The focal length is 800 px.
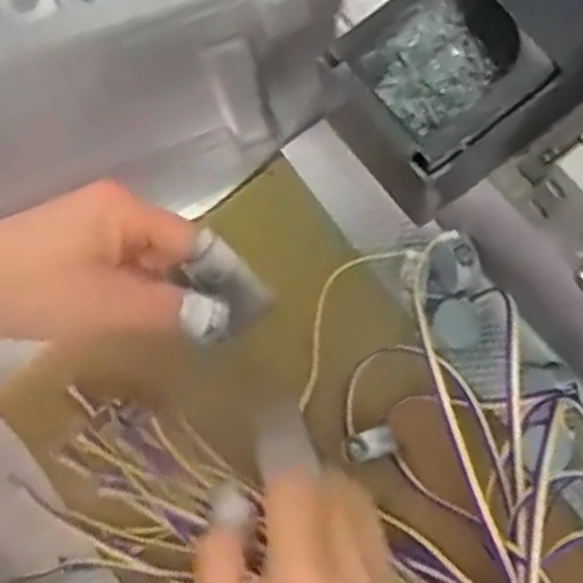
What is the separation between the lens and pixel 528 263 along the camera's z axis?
37.9 cm

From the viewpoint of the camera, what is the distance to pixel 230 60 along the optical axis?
389 millimetres

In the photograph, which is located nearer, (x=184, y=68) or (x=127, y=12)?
(x=127, y=12)

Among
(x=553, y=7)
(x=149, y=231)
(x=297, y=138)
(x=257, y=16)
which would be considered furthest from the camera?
(x=297, y=138)

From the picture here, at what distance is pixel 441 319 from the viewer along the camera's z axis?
15.15 inches

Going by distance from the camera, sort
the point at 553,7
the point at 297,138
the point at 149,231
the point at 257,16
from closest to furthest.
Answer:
1. the point at 553,7
2. the point at 149,231
3. the point at 257,16
4. the point at 297,138

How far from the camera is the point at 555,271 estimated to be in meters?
0.372

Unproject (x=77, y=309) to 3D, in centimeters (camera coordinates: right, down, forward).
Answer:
(-8.3, 0.7, 32.0)

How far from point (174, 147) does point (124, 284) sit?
0.175 m

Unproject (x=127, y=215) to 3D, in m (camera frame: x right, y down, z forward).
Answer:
(-0.063, -0.030, 0.311)

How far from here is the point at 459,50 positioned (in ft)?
0.954

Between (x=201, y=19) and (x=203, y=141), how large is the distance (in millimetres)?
131

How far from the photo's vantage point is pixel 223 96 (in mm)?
431

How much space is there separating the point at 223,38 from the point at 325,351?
0.517ft

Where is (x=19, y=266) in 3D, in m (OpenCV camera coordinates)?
(-0.100, -0.010, 0.304)

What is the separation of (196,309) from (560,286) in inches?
6.76

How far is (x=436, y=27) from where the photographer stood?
26.8cm

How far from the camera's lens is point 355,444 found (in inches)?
14.47

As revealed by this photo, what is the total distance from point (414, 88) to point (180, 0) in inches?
4.69

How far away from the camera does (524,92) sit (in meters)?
0.233

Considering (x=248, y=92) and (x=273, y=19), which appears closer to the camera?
(x=273, y=19)

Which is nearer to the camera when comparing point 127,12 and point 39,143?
point 127,12

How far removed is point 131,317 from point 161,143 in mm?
167
